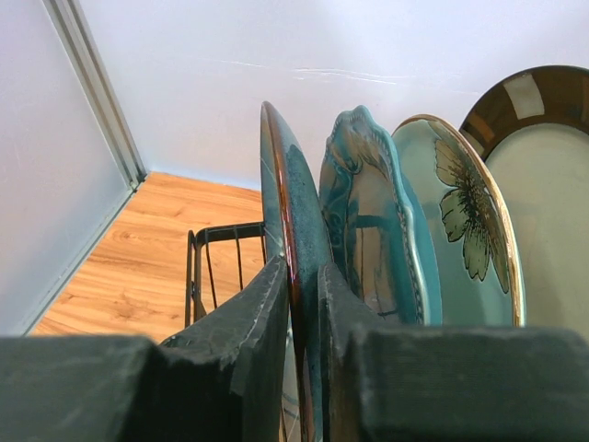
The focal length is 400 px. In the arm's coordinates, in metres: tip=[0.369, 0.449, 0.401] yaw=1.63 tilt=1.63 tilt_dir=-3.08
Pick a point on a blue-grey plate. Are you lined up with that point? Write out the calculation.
Blue-grey plate: at (297, 238)
Going straight down, the gripper lands at: (303, 266)
Error right in the picture ≈ -0.002 m
Error up in the picture ≈ 0.002 m
Picture right, in the arm's axes = (cos(yaw), sin(yaw)) = (cos(1.63), sin(1.63)) = (-0.059, 0.998)
Picture up, in the arm's axes = (-sin(yaw), cos(yaw)) = (-0.998, -0.059)
Move = error right × picture right + error up × picture up = -0.002 × (-0.059, 0.998) + 0.002 × (-0.998, -0.059) = (-0.002, -0.002) m
Goal = tip + move = (0.369, 0.449) + (-0.002, -0.002) = (0.367, 0.447) m
Length of the move = √((-0.002)² + (-0.002)²) = 0.003 m
Lined up (within 0.02 m)? 0.003 < 0.02, so yes
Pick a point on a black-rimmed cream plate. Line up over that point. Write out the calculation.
Black-rimmed cream plate: at (582, 151)
Going straight down, the gripper lands at: (303, 266)
Error right in the picture ≈ 0.154 m
Error up in the picture ≈ 0.089 m
Picture right, in the arm's axes = (cos(yaw), sin(yaw)) = (cos(1.63), sin(1.63)) = (-0.059, 0.998)
Picture up, in the arm's axes = (-sin(yaw), cos(yaw)) = (-0.998, -0.059)
Move = error right × picture right + error up × picture up = 0.154 × (-0.059, 0.998) + 0.089 × (-0.998, -0.059) = (-0.098, 0.148) m
Goal = tip + move = (0.369, 0.449) + (-0.098, 0.148) = (0.271, 0.597) m
Length of the move = √((-0.098)² + 0.148²) = 0.178 m
Lined up to begin with (within 0.02 m)? 0.178 ≥ 0.02, so no
